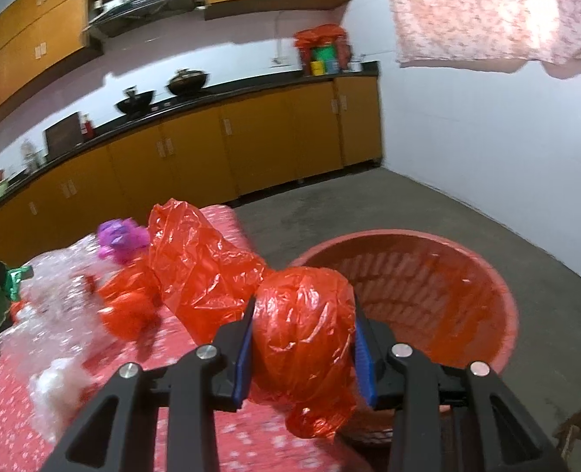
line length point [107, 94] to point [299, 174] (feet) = 5.7
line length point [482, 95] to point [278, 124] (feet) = 4.1
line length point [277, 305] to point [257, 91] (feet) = 5.5
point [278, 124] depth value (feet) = 5.3
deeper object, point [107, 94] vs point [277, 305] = point [107, 94]
